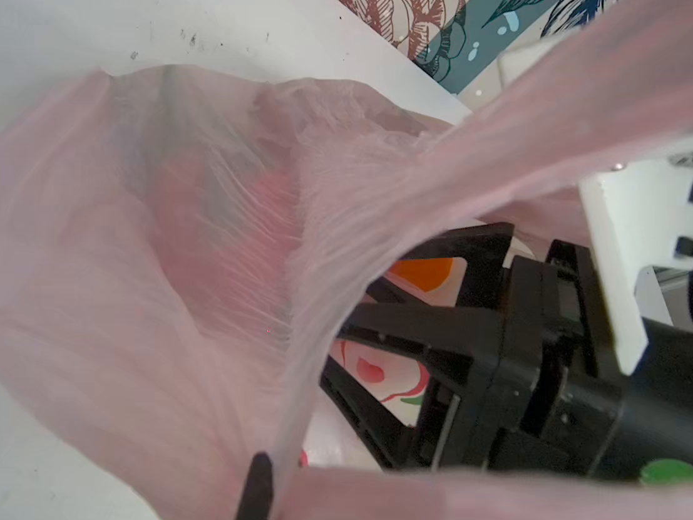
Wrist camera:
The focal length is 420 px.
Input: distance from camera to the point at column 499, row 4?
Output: Estimated at 21.6 in.
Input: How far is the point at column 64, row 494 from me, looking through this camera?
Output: It's 7.1 in away.
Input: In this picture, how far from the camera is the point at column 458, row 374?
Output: The point at column 458, row 374 sits about 5.1 in away.
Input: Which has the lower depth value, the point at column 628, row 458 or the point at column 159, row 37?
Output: I'd say the point at column 628, row 458.
